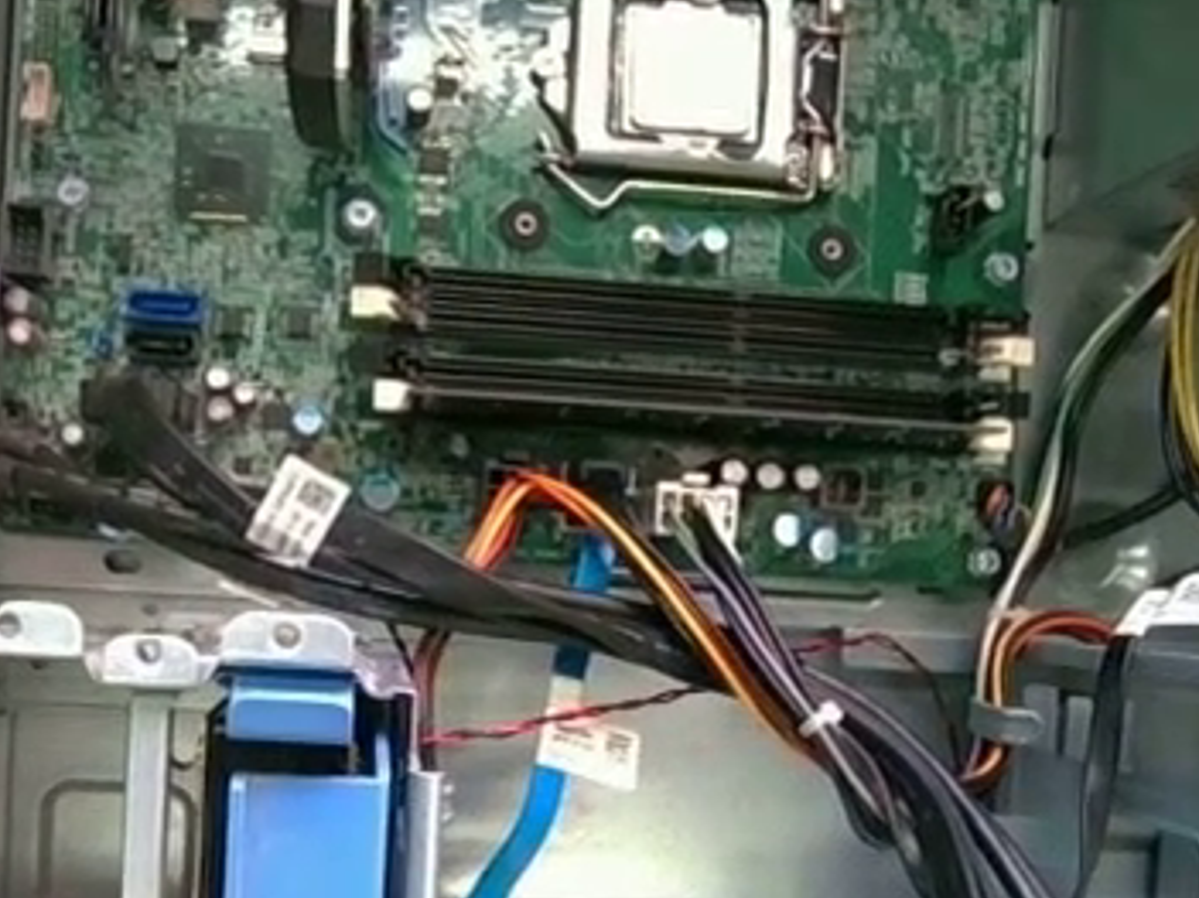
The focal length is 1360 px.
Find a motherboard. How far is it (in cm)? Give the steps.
Pixel: (476, 128)
Endpoints: (11, 145), (1024, 188)
Apparent size = sqrt((1024 - 11)**2 + (188 - 145)**2) = 1014 px
Actual size ~ 24.2 cm
Distance = focal length * actual size / apparent size = 1360 * 24.2 / 1014 = 32.5 cm
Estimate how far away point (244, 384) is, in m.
0.31
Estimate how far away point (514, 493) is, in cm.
29.0
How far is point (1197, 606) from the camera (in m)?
0.26
